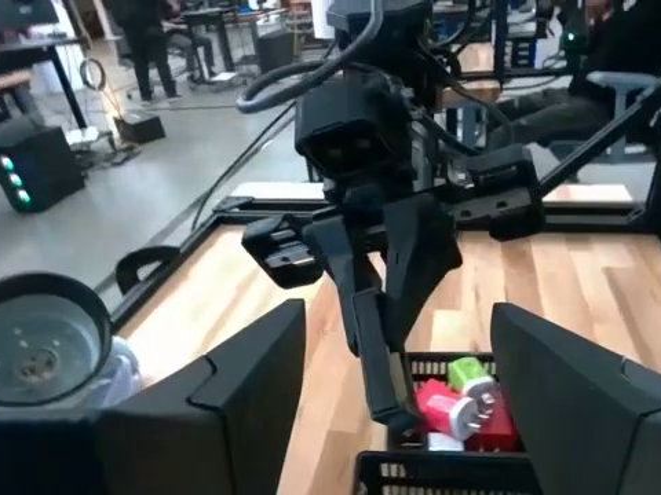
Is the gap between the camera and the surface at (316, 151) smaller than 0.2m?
No.
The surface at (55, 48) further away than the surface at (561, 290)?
Yes.
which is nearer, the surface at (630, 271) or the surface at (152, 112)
surface at (630, 271)
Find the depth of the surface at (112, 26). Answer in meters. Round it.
4.5
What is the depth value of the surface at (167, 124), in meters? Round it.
5.0
